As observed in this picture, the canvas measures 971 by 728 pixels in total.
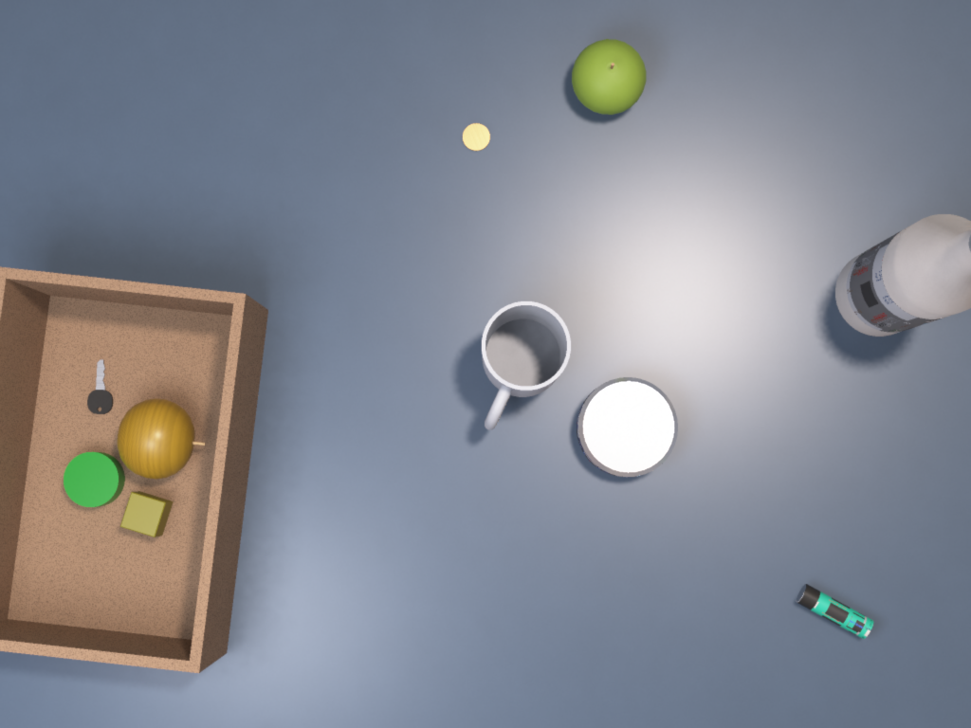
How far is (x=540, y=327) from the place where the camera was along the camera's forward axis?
126.3cm

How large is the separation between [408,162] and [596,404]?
272 mm

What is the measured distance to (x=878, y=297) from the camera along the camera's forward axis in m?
1.144

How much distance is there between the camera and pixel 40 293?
4.063 feet

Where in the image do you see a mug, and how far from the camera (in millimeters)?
(522,353), 1261 millimeters

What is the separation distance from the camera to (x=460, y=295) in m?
1.269

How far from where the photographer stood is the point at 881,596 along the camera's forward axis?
125.0 centimetres

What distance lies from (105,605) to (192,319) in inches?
10.15

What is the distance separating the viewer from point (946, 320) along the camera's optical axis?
1266mm

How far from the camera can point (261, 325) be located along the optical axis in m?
1.239

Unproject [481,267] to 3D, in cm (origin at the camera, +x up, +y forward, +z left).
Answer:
(8.5, 127.0, 0.4)

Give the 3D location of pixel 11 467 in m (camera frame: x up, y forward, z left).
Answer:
(-0.087, 1.214, 0.398)

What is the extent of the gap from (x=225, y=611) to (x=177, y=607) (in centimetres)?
5.6

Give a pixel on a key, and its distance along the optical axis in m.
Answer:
(100, 393), 1.257 m

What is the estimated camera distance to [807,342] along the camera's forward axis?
126.5 centimetres

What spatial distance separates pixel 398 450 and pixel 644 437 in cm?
21.4
